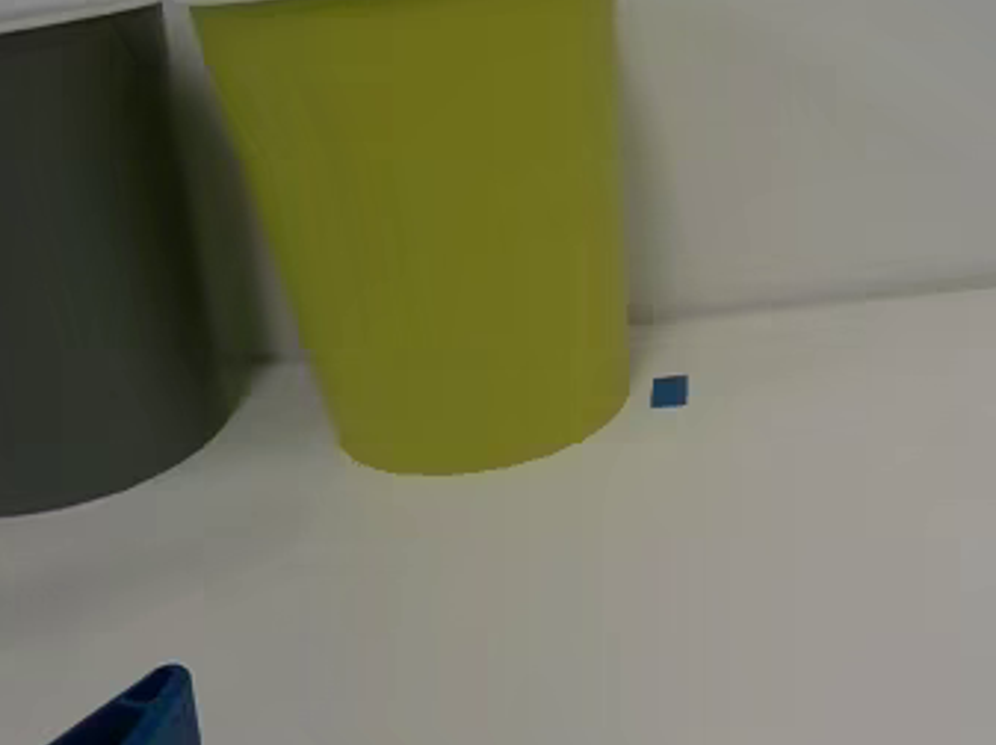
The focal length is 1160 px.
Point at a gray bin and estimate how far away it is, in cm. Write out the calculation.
Pixel: (60, 285)
Edges: (14, 21), (82, 498)
Size in pixels = √((82 − 14)² + (498 − 21)²) = 482 px
True size ≈ 23.0 cm
Depth = focal length × true size / size in pixels = 1160 × 23.0 / 482 = 55.4 cm
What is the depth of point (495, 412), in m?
0.546
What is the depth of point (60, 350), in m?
0.541
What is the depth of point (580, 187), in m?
0.532
